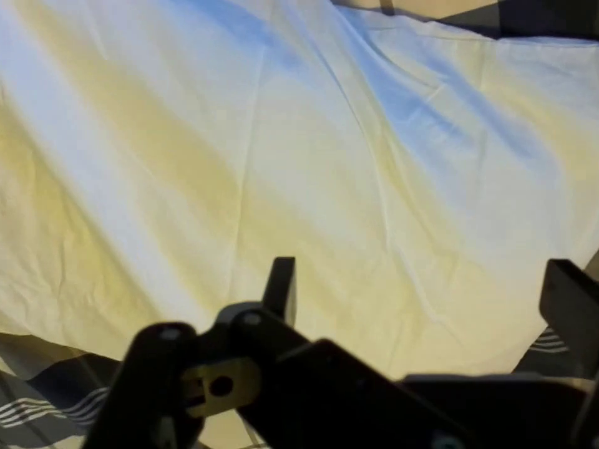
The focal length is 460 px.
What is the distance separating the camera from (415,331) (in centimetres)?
39.7

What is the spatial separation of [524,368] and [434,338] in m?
0.163

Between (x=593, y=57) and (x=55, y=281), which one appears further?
(x=55, y=281)

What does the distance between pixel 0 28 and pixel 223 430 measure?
0.596 m

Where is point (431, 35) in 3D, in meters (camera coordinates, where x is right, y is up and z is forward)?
(0.099, 0.141, 0.337)

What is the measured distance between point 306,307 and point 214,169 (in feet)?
0.473

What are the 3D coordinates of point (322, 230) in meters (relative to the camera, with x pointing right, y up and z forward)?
(0.018, -0.005, 0.353)

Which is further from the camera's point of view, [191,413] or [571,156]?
[571,156]

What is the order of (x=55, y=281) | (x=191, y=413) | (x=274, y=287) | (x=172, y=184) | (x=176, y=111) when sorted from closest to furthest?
1. (x=191, y=413)
2. (x=274, y=287)
3. (x=176, y=111)
4. (x=172, y=184)
5. (x=55, y=281)

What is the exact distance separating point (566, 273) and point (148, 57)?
0.275m

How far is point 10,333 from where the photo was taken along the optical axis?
0.531 m

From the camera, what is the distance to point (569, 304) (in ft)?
0.444

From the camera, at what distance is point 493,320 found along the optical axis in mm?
401

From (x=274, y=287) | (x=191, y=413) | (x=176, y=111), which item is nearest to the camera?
(x=191, y=413)

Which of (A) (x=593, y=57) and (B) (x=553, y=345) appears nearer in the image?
(A) (x=593, y=57)

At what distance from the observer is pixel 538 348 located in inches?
18.36

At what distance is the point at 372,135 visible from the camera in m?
0.320

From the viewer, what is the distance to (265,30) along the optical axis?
0.307m

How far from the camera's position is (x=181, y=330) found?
0.111m

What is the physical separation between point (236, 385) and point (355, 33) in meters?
0.272

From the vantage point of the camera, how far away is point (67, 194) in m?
0.353

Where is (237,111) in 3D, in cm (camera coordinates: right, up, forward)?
(-4.2, 7.7, 31.4)

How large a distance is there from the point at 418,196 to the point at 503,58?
0.121 meters
